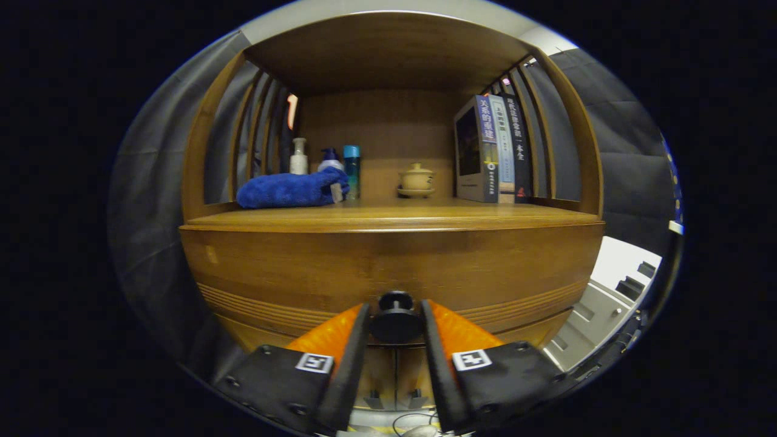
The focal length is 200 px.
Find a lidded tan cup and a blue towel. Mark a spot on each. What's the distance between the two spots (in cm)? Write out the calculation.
Lidded tan cup: at (416, 179), depth ≈ 42.0 cm
Blue towel: at (290, 189), depth ≈ 26.3 cm
Difference in the image plane ≈ 21.0 cm
Depth difference = 42.0 − 26.3 = 15.7 cm
Distance = √(difference in the image plane² + depth difference²) = √(21.0² + 15.7²) = 26.2 cm
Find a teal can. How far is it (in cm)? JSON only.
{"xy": [351, 170], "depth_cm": 45.2}
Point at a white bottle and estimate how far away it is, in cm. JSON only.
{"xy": [298, 156], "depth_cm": 44.7}
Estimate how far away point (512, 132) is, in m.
0.297
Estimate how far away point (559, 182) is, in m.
0.261
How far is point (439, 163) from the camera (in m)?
0.510
